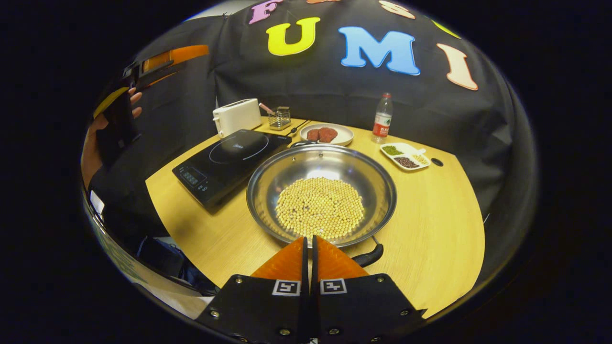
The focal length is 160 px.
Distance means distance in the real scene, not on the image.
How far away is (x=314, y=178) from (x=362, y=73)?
0.569m

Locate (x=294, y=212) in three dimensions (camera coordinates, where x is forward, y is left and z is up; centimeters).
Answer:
(28.1, 2.4, -8.0)

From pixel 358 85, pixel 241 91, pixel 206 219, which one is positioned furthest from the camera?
pixel 241 91

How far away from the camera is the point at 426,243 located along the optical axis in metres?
0.200

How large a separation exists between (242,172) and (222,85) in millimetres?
821

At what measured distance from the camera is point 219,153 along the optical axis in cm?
40.1

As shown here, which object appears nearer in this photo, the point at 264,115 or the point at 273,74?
the point at 273,74

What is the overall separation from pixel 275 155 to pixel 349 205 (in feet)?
0.654

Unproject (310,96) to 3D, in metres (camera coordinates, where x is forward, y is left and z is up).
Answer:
(0.670, -0.016, 0.443)

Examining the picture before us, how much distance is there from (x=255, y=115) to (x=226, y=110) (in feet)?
0.564

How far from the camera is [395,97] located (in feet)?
1.588

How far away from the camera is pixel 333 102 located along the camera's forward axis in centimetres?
64.0

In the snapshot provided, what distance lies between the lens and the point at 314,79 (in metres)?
0.598

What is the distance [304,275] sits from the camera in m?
0.080

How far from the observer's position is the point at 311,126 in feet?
1.992

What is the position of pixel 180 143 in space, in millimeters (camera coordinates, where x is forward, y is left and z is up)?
(922, 1044, 305)

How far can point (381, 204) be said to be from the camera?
0.824 ft

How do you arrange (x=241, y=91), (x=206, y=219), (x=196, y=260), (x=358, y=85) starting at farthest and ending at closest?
(x=241, y=91) → (x=358, y=85) → (x=206, y=219) → (x=196, y=260)

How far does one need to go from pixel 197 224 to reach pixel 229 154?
0.236 metres

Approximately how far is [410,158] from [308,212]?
1.291ft

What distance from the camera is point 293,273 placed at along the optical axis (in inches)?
3.23

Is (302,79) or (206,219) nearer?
(206,219)

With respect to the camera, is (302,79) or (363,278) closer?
(363,278)
